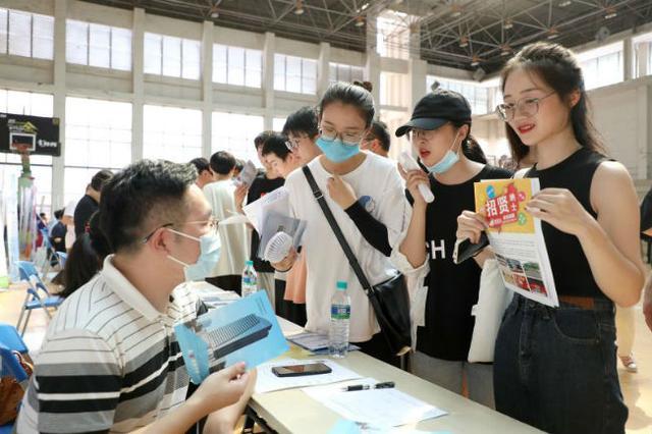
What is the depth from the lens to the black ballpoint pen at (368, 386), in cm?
150.6
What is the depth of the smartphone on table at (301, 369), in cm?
164.4
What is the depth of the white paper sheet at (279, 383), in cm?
158.7
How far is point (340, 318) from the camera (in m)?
1.83
